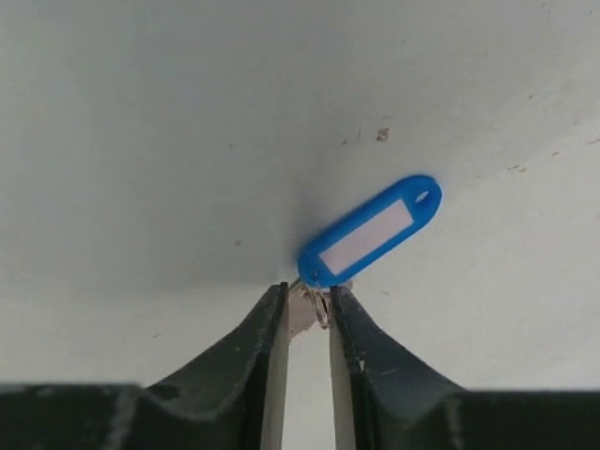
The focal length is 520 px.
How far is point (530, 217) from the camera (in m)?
0.197
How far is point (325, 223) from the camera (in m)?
0.149
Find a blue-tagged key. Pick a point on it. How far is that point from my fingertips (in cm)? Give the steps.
Where the fingertips would meet: pixel (307, 290), depth ~ 14.9 cm
Blue-tagged key: pixel (378, 225), depth ~ 15.6 cm
Ahead = object depth - fingertip depth = 15.6 - 14.9 = 0.7 cm
Right of the fingertips ~ 2.1 cm
Down from the fingertips ~ -1.9 cm
Total distance = sqrt(ahead**2 + right**2 + down**2) = sqrt(0.7**2 + 2.1**2 + (-1.9)**2) = 2.9 cm
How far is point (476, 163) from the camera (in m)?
0.158
